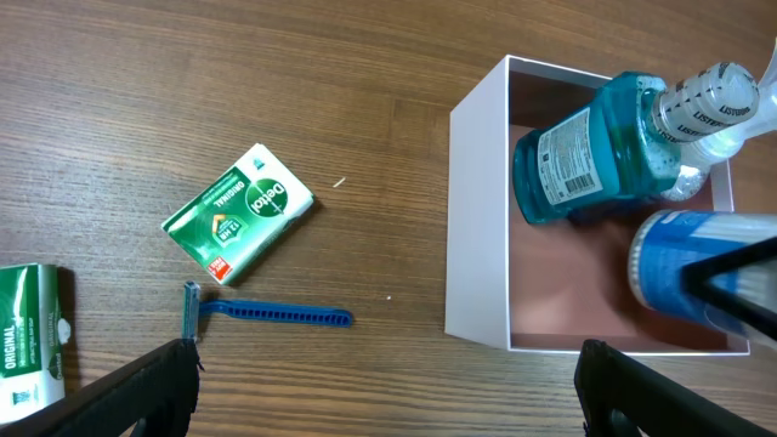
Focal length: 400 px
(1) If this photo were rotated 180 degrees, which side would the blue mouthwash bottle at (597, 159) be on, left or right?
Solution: left
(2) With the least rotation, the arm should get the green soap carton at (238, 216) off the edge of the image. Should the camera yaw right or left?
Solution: right
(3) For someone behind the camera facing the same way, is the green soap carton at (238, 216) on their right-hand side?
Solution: no
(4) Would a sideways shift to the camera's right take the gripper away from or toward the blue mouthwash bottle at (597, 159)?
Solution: toward
